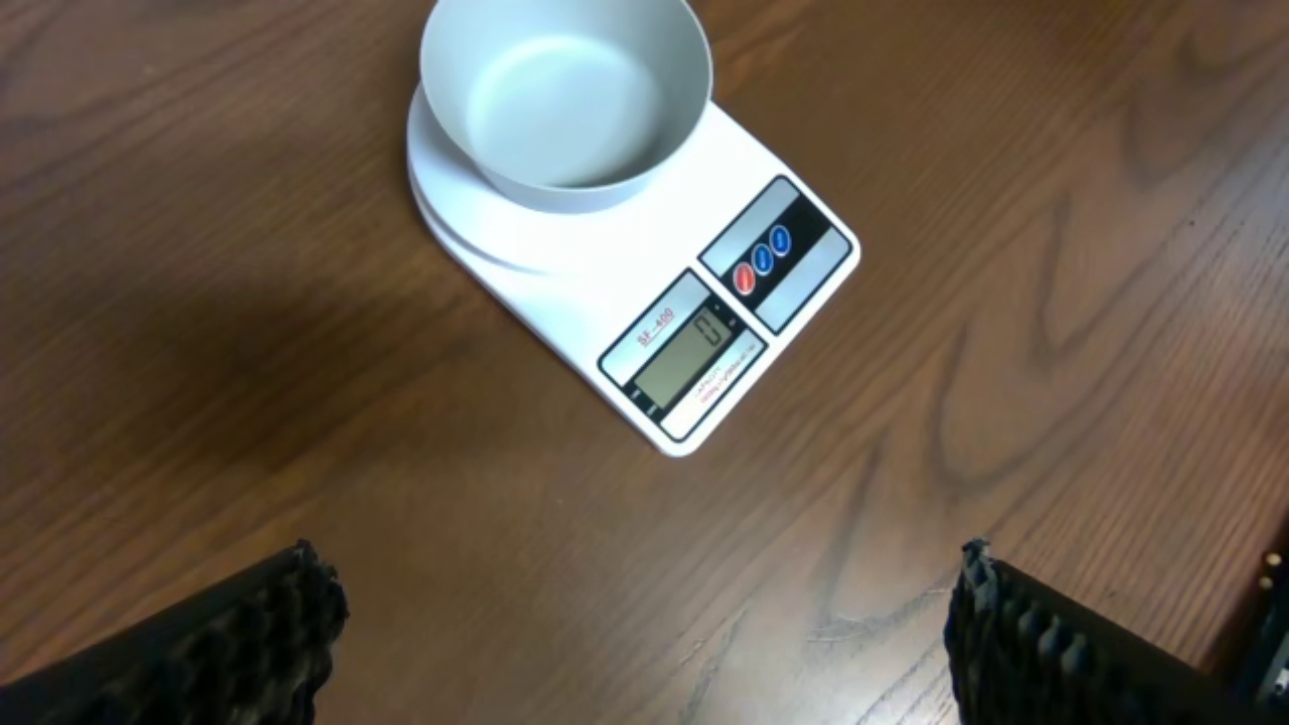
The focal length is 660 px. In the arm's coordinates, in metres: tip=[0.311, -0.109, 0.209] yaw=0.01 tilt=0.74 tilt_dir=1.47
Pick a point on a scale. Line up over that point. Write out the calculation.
Scale: pixel (693, 331)
Going straight down, the gripper lands at: (598, 564)
Offset right in the picture ≈ 0.041 m
Offset up in the picture ≈ 0.110 m
Picture right, in the arm's axes = (cos(yaw), sin(yaw)) = (cos(0.01), sin(0.01)) = (1.000, 0.010)
Picture up, in the arm's axes = (-sin(yaw), cos(yaw)) = (-0.010, 1.000)
Move = offset right × picture right + offset up × picture up = 0.041 × (1.000, 0.010) + 0.110 × (-0.010, 1.000) = (0.040, 0.110) m
Goal = tip + move = (0.311, -0.109) + (0.040, 0.110) = (0.351, 0.001) m
Length of the move = √(0.040² + 0.110²) = 0.117 m
Lined up before moving (within 0.02 m)? 0.117 ≥ 0.02, so no
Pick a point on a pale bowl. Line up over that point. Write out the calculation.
Pale bowl: pixel (564, 101)
Going straight down, the gripper lands at: (598, 564)
Offset right in the picture ≈ -0.025 m
Offset up in the picture ≈ 0.215 m
Picture right, in the arm's axes = (cos(yaw), sin(yaw)) = (cos(0.01), sin(0.01)) = (1.000, 0.010)
Picture up, in the arm's axes = (-sin(yaw), cos(yaw)) = (-0.010, 1.000)
Move = offset right × picture right + offset up × picture up = -0.025 × (1.000, 0.010) + 0.215 × (-0.010, 1.000) = (-0.027, 0.215) m
Goal = tip + move = (0.311, -0.109) + (-0.027, 0.215) = (0.284, 0.106) m
Length of the move = √((-0.027)² + 0.215²) = 0.217 m
Lined up before moving (within 0.02 m)? 0.217 ≥ 0.02, so no
